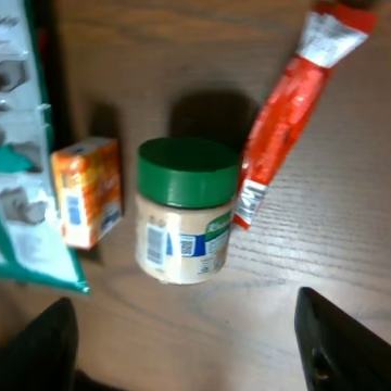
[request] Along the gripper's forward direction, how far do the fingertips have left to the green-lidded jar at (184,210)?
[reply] About 11.4 centimetres.
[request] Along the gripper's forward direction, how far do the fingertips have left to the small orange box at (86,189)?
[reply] About 15.7 centimetres.
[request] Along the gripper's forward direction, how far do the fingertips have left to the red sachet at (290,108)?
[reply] About 14.0 centimetres.
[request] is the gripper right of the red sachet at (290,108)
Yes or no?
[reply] no
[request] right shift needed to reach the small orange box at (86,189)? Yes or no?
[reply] no
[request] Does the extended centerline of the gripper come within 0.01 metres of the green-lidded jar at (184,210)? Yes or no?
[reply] no
